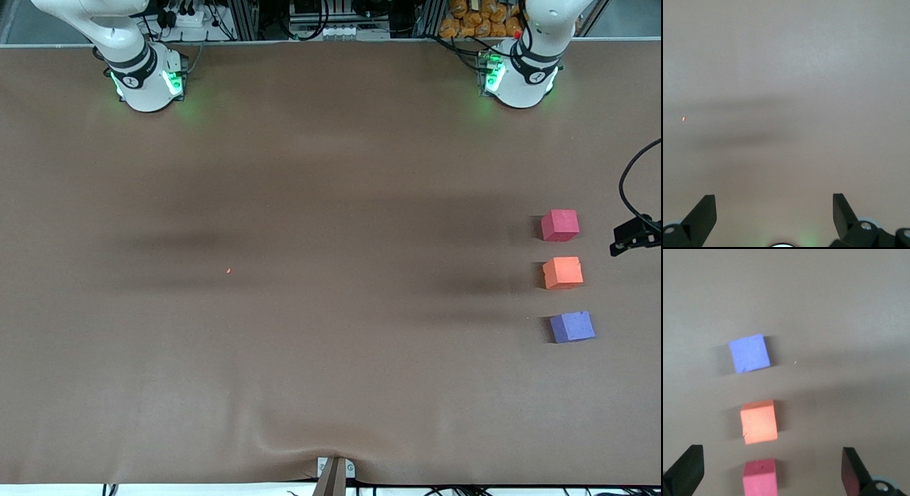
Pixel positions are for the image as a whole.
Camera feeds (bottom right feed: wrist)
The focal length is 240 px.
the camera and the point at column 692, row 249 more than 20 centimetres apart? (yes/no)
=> yes
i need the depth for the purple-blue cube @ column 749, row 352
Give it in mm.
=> 415 millimetres
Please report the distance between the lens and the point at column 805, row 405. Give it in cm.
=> 49.0 centimetres
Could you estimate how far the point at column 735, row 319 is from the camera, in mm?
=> 465 millimetres
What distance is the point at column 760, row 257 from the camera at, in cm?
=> 45.9 centimetres
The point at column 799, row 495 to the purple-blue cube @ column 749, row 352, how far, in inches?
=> 12.9 inches
